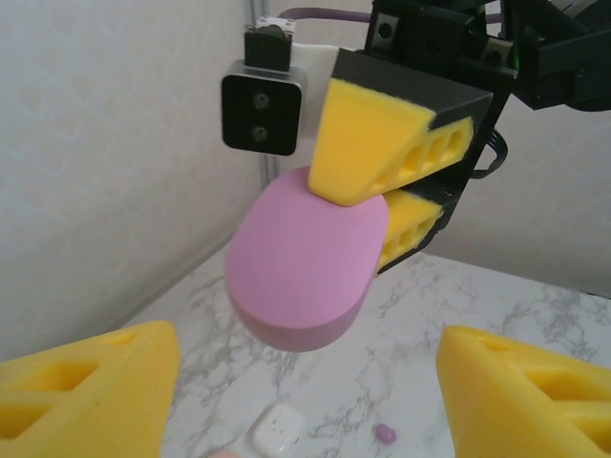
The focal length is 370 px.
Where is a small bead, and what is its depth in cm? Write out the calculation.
Position in the image: (385, 433)
Edges: (373, 427), (395, 440)
Span in the image = sqrt((395 - 373)**2 + (440 - 427)**2) = 26 px
Physical span ~ 2.6 cm
Distance = focal length * physical span / span in the image = 370 * 2.6 / 26 = 37.0 cm
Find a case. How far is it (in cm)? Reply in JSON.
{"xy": [305, 262], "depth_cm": 9.8}
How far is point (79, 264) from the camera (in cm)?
51.1
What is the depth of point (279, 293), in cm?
9.4
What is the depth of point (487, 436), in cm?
6.3
